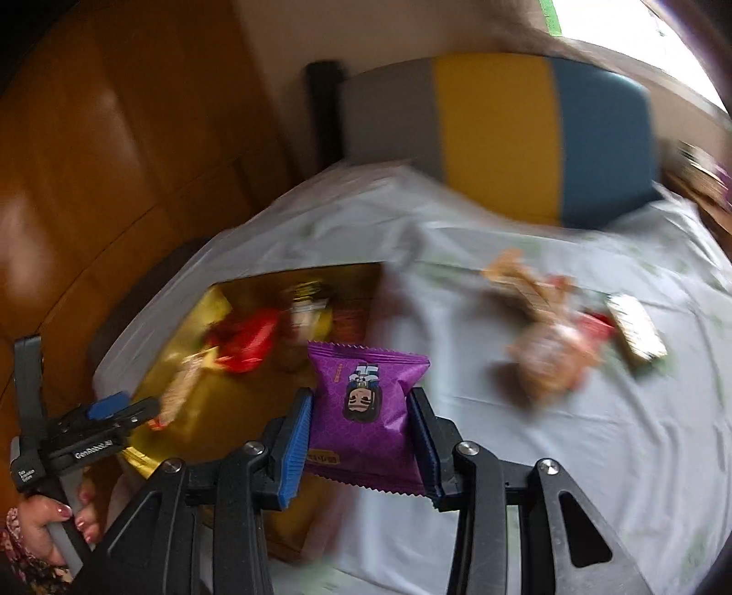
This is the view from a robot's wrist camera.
Prompt: Estimate the extra distance from the camera to the spot at column 266, row 246 compared with the spot at column 592, row 378. Give it in centimeters. Round it. Number only.
Response: 33

Prompt: Estimate the extra distance from the camera to the spot at column 342, row 269 compared with the spot at column 446, row 405. Give it in centimeters. Round it. Number only.
Response: 8

Prompt: Estimate the extra distance from the camera to the spot at column 246, row 358 compared with the spot at column 371, row 382. Give it in centimeters. Round it. Number only.
Response: 19

Prompt: How far is the spot at column 485, row 118 from me, looking through this camera, in centimeters? Round it. Number only.
Response: 62

Prompt: Find the real distance, not the image one, between the spot at column 371, row 382 and the spot at column 446, row 405. Give it in centimeters. Round it. Number only.
Response: 14

